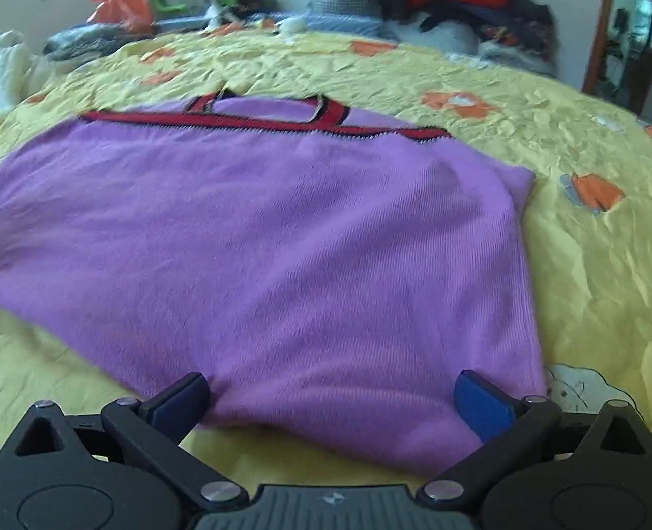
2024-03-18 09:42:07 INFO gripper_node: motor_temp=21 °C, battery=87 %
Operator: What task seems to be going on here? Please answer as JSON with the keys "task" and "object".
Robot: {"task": "handling or folding a garment", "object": "purple knitted garment"}
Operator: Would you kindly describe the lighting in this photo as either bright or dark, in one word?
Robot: Bright
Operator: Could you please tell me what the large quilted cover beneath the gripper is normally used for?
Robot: Covering a bed
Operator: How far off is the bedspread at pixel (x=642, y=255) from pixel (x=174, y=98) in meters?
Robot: 0.521 m
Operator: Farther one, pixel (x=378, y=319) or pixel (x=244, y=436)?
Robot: Pixel (x=378, y=319)
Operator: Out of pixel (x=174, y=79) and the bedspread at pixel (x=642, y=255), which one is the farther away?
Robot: Pixel (x=174, y=79)
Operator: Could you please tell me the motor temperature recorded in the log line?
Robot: 21 °C
